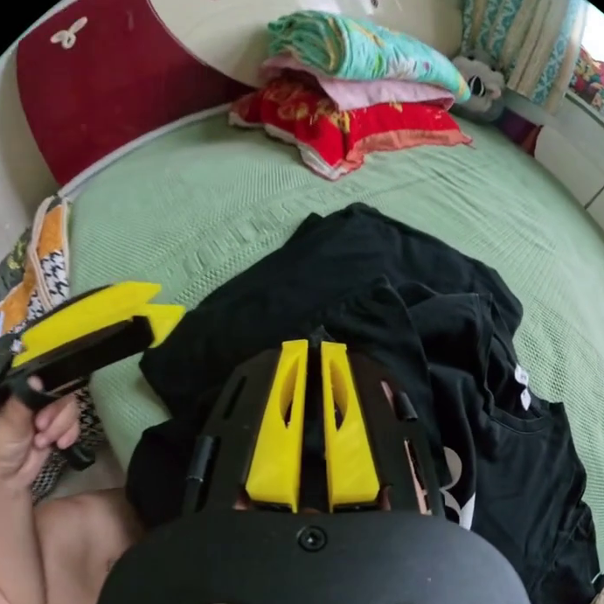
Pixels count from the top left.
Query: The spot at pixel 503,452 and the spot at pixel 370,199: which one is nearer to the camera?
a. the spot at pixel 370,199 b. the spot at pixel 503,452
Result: b.
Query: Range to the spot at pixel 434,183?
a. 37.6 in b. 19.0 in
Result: b.
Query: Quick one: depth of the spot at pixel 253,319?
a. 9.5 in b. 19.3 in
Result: a.
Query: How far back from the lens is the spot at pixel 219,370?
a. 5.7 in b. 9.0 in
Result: b.
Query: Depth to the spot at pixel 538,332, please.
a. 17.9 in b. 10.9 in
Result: b.
